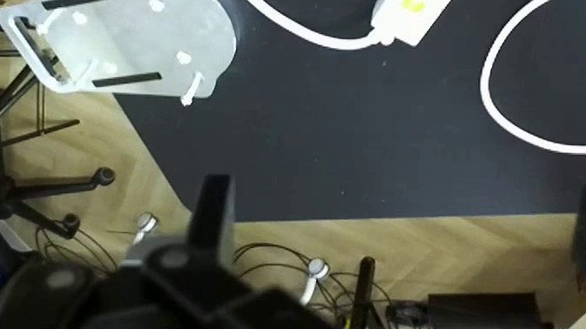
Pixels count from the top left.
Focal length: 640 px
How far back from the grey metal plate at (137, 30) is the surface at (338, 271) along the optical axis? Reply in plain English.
How much farther the surface at (338, 271) is than the grey metal plate at (137, 30) from the camera: 1.62 m.
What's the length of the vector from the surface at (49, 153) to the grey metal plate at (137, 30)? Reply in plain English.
The grey metal plate at (137, 30) lies at a distance from the surface at (49, 153) of about 1.63 m.
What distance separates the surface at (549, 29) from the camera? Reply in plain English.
The surface at (549, 29) appears at a camera distance of 0.60 m.
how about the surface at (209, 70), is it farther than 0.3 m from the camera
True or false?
true
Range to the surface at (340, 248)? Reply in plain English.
The camera is separated from the surface at (340, 248) by 2.20 m.
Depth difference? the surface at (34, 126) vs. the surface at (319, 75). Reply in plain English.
Relative to the surface at (319, 75), the surface at (34, 126) is further back by 1.30 m.
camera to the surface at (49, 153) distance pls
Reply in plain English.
The surface at (49, 153) lies at roughly 2.18 m from the camera.
